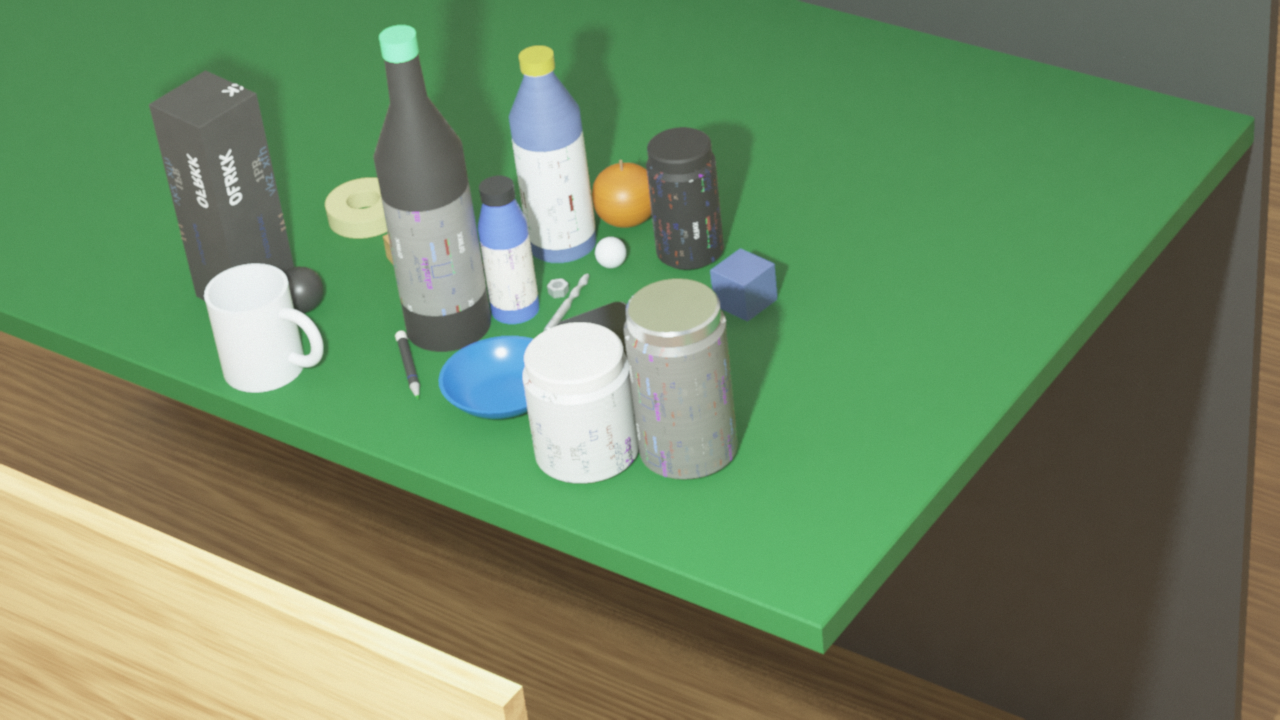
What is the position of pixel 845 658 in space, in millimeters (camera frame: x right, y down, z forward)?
(253, 368, 3354)

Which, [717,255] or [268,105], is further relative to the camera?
[268,105]

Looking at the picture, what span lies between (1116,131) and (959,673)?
92.6 cm

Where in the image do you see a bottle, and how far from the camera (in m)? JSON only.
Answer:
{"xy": [506, 252], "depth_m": 2.364}

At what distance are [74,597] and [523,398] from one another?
1.678 ft

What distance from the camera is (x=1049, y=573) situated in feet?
10.087

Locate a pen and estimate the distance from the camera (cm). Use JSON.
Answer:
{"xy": [408, 363], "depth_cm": 236.5}

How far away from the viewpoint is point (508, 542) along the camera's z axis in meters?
3.586

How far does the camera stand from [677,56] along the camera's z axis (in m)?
2.739

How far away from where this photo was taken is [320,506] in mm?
3682

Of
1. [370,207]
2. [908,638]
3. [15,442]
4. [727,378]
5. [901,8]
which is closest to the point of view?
[727,378]

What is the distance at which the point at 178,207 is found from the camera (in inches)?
95.44

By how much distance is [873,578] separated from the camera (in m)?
2.124

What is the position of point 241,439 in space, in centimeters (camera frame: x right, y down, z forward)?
(-55.9, 11.1, 381.4)

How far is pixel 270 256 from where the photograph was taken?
2446mm

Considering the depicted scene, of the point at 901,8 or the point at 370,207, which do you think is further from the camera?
the point at 901,8

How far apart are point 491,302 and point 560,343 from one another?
0.223 meters

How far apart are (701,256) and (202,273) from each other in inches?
17.76

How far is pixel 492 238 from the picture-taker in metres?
2.357
